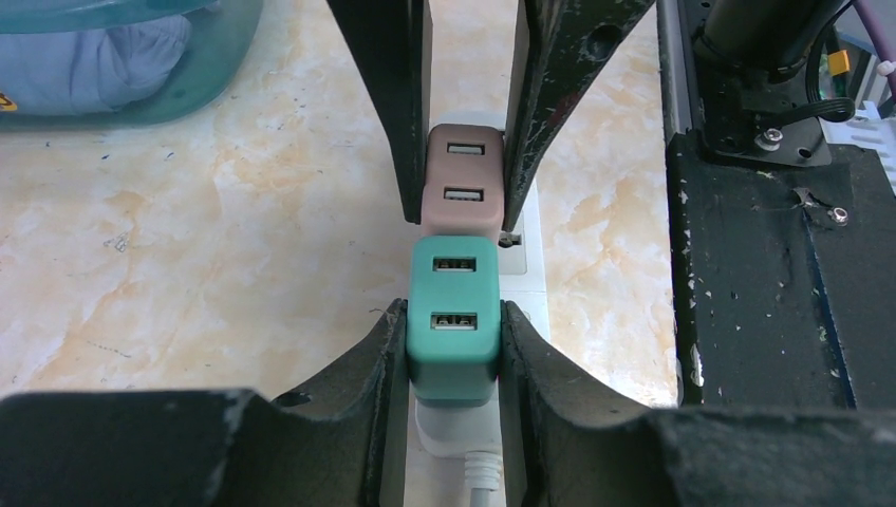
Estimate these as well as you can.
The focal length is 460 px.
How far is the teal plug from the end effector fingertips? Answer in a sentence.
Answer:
The gap is 0.026 m.
